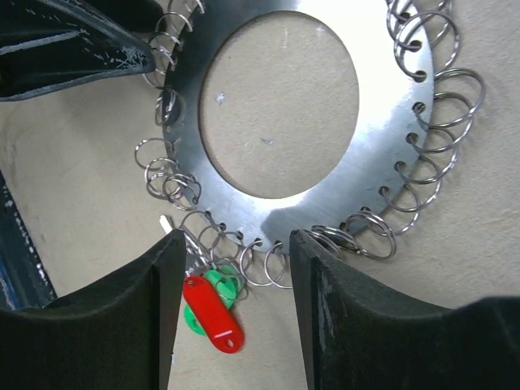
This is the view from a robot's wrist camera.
The red-headed key lies at roughly 193 mm from the camera.
Lengthwise, the red-headed key comes in at around 48 mm.
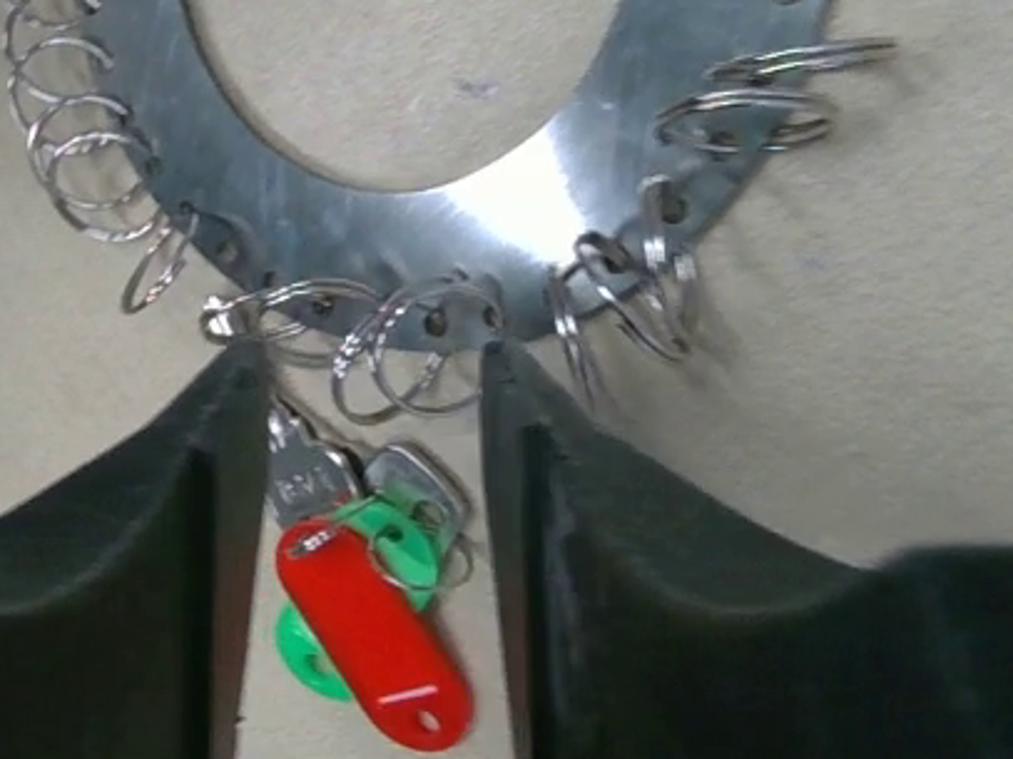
The red-headed key lies at roughly 191 mm from the camera.
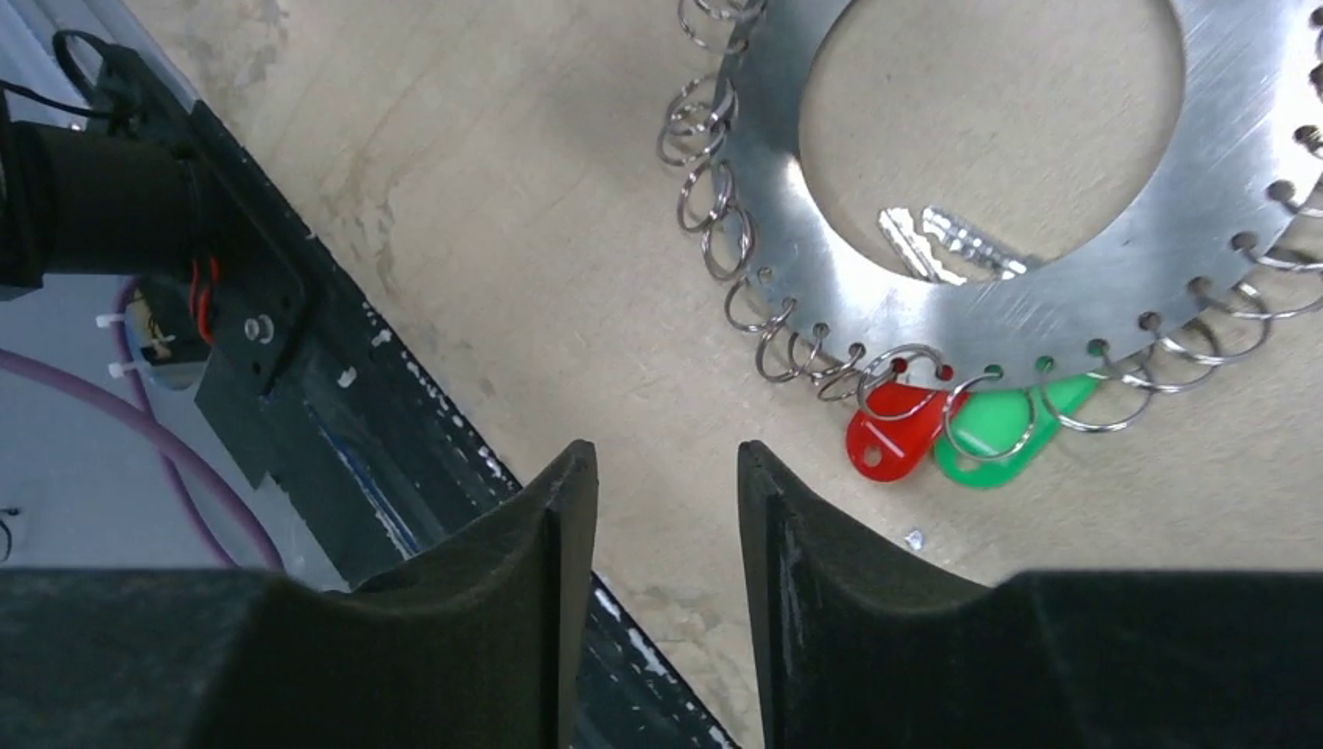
The green key at (x=989, y=425) lies at roughly 174 mm from the camera.
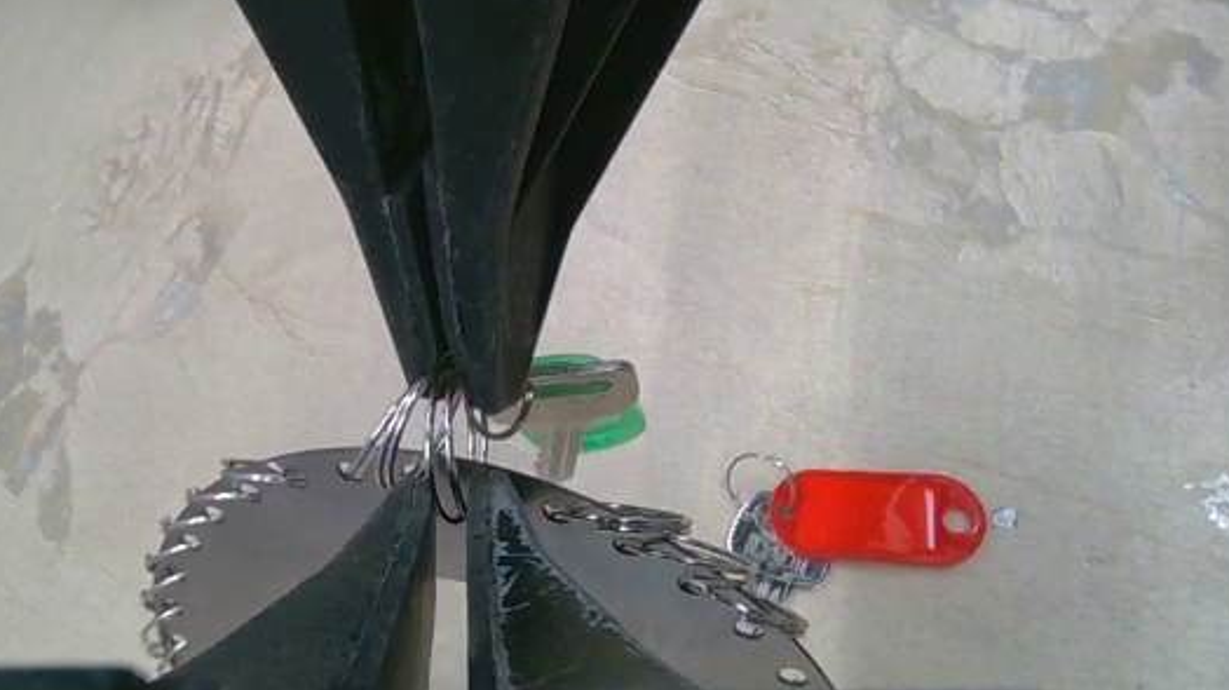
The red key lies at roughly 240 mm from the camera.
